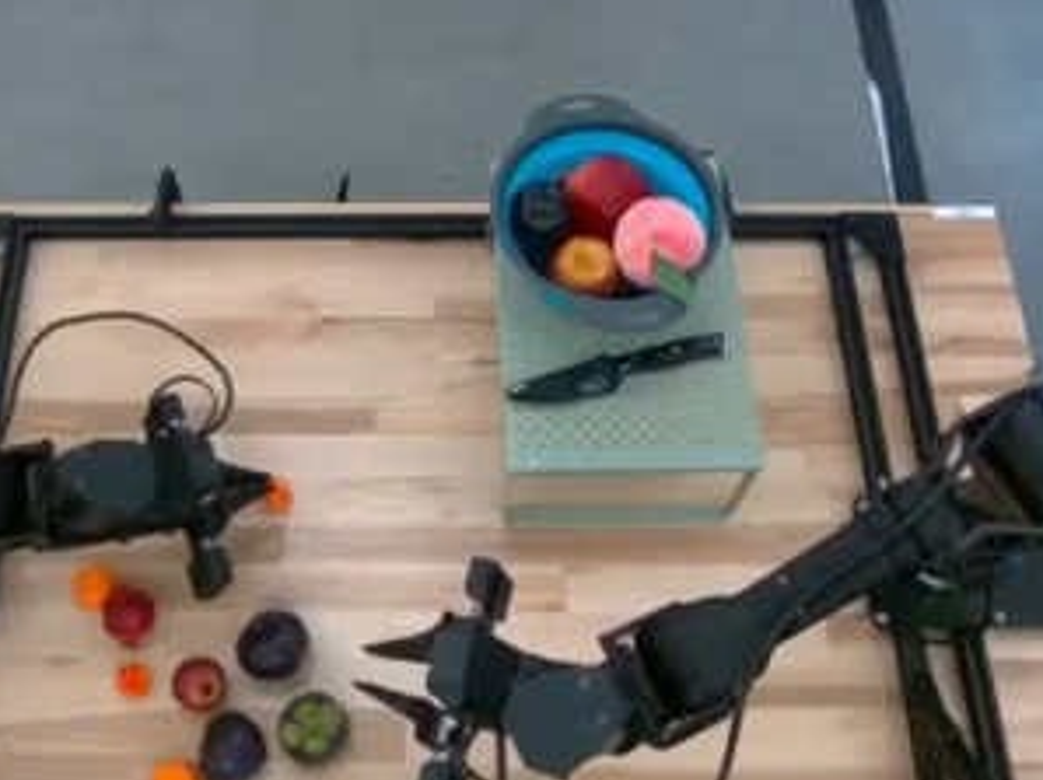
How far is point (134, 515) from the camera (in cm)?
92.6
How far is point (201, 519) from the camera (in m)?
0.96
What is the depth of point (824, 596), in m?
0.68
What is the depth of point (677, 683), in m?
0.72
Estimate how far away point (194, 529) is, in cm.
96.8
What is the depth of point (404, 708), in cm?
79.9
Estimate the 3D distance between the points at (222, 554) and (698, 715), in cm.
41.6
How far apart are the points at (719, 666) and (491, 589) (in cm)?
17.1
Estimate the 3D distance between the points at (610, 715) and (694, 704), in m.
0.08
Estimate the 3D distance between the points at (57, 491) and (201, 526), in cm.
14.2
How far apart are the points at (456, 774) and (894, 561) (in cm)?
31.6
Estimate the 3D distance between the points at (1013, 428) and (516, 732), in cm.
37.3
